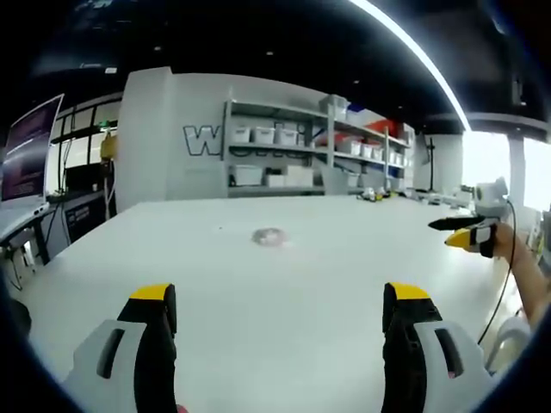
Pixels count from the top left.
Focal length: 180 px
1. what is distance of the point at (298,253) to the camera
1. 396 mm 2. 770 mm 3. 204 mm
1.
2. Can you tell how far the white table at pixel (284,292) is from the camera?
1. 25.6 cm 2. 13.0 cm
1.
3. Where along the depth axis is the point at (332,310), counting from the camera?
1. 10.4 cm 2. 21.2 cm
2.
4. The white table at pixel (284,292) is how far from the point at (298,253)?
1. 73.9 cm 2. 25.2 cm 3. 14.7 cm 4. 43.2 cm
3.
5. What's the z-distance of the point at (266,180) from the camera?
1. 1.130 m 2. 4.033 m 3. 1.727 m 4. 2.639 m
4.
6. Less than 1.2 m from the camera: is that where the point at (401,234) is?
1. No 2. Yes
2.
